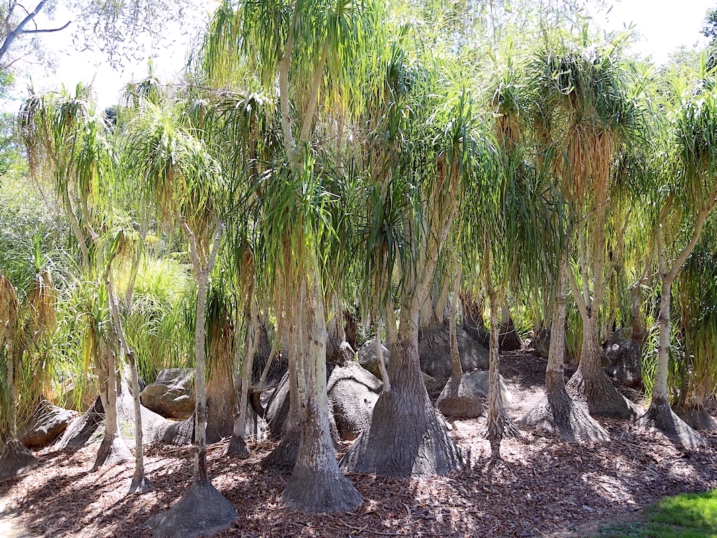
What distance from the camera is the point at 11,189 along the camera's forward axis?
32.9 feet

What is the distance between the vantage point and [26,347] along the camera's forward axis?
23.9ft

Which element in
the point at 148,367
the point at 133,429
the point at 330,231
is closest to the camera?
the point at 330,231

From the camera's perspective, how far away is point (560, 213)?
5833mm

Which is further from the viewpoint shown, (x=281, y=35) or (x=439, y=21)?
(x=439, y=21)

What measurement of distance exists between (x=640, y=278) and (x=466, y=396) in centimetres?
277

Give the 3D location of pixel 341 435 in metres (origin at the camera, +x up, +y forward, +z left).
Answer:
(-1.98, 7.41, 0.21)

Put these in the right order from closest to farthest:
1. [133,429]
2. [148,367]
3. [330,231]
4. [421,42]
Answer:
1. [330,231]
2. [421,42]
3. [133,429]
4. [148,367]

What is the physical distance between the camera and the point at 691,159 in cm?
662

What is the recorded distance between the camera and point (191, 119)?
610 centimetres

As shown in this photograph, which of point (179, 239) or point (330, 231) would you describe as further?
point (179, 239)

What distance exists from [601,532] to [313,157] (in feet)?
12.2

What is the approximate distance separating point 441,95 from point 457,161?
63 centimetres

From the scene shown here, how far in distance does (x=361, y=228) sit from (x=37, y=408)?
225 inches

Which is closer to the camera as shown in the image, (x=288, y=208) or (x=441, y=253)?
(x=288, y=208)

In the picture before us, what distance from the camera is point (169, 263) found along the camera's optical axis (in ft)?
36.4

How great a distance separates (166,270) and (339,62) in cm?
683

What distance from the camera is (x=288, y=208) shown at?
14.9 feet

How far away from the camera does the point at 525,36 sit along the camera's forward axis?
21.5 feet

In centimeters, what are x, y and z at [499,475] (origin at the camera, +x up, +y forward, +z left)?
(-198, 597, -135)

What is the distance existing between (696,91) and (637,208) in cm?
142

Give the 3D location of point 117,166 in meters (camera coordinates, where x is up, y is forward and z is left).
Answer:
(0.94, 5.68, 2.21)

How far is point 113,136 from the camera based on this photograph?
5697 millimetres
